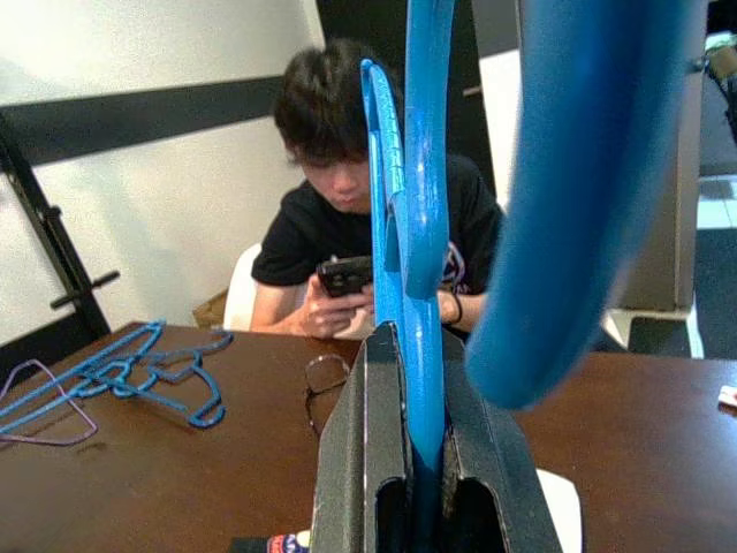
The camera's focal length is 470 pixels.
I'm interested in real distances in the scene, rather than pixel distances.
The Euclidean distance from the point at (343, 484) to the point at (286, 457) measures 41 cm.
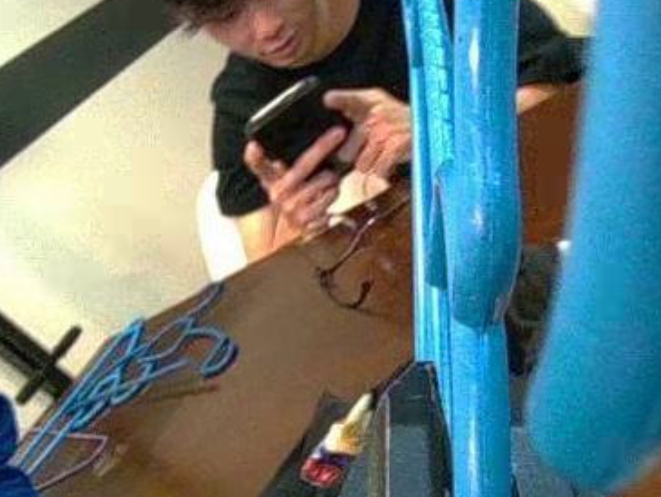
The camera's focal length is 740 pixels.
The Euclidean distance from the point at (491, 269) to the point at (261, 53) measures 84 cm.
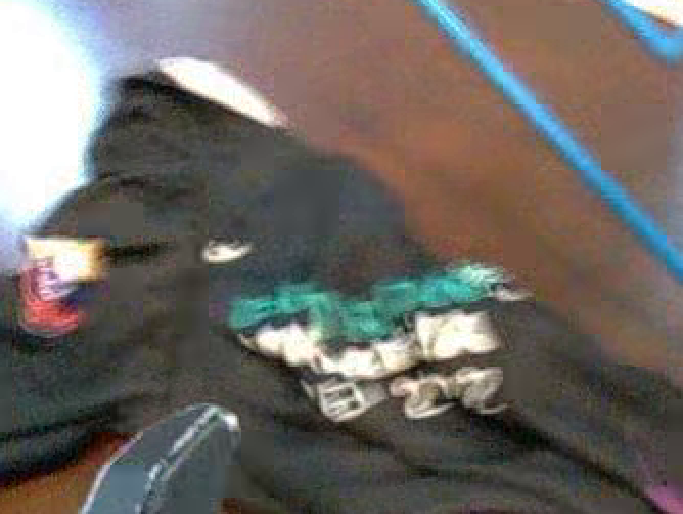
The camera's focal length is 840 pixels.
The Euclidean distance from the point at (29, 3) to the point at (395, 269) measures 39 cm.
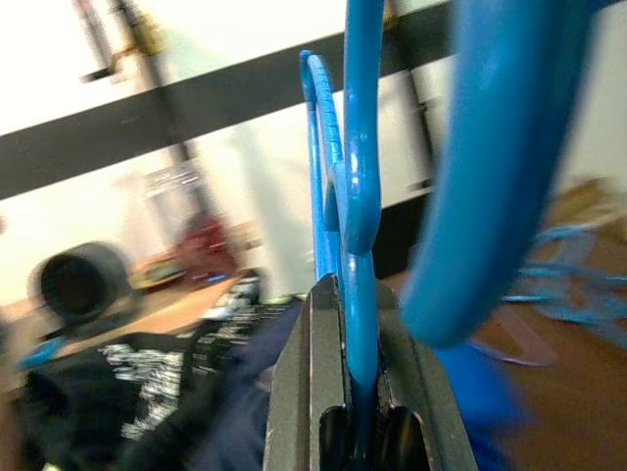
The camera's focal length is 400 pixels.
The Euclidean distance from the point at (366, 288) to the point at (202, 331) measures 30 cm.
